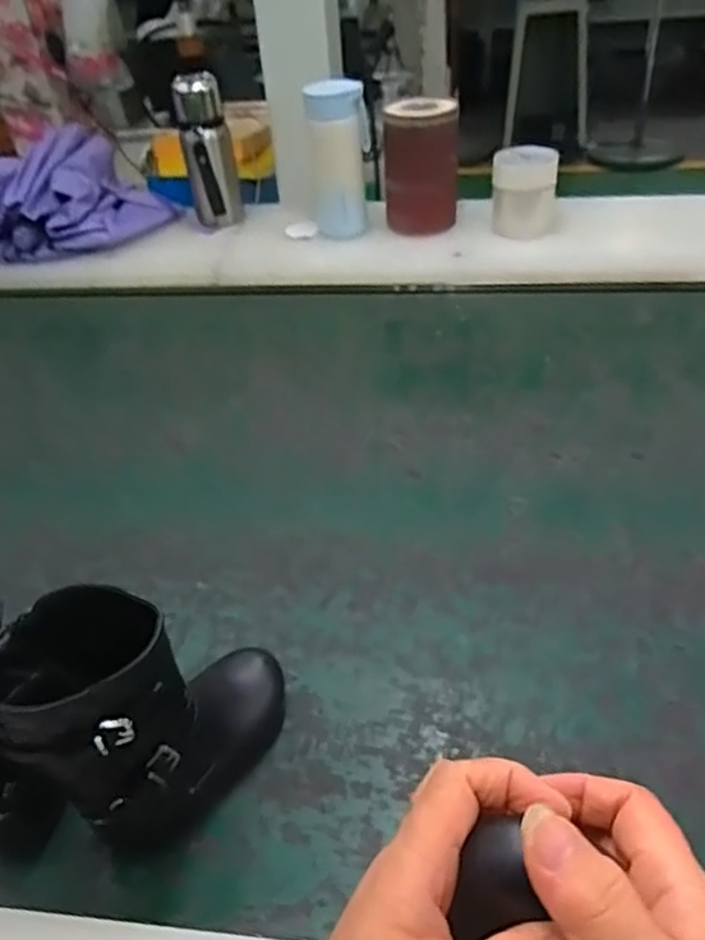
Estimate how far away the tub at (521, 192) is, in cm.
102.9
